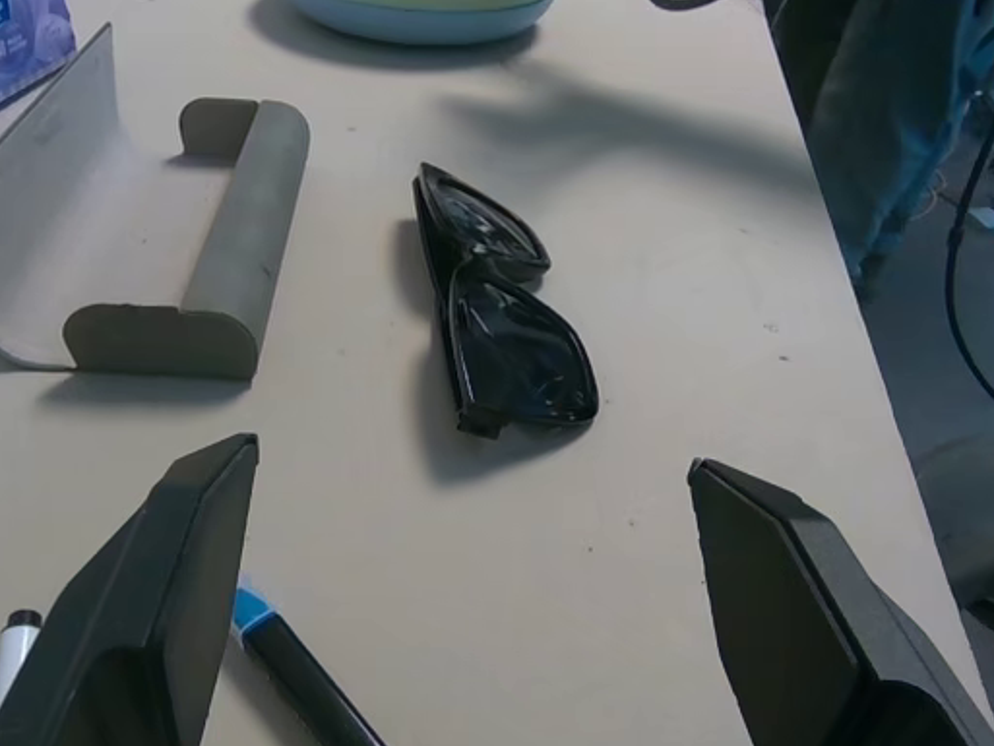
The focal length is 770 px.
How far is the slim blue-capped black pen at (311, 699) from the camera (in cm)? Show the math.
Actual span ≈ 1.1 cm
Edge pixels: (297, 712), (334, 681)
Apparent span = √((334 − 297)² + (712 − 681)²) = 48 px
Depth = focal length × actual span ÷ apparent span = 770 × 1.1 ÷ 48 = 17.6 cm
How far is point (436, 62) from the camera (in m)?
0.466
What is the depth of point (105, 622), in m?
0.082
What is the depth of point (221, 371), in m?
0.252
